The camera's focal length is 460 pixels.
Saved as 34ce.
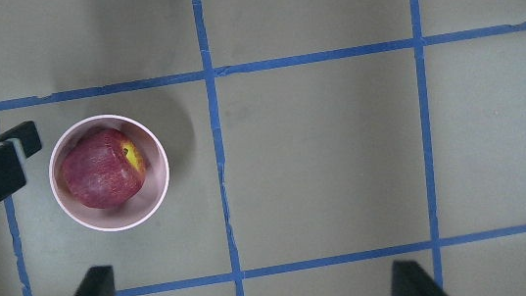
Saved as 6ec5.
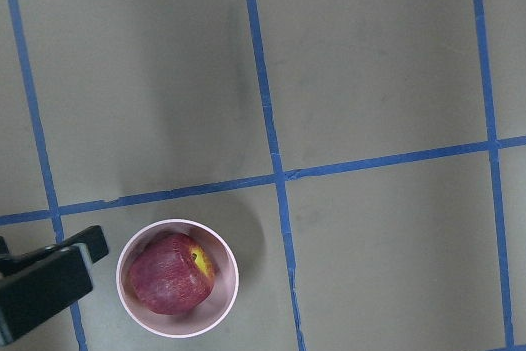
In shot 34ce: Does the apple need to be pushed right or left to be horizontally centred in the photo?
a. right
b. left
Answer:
a
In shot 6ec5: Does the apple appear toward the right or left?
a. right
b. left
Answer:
b
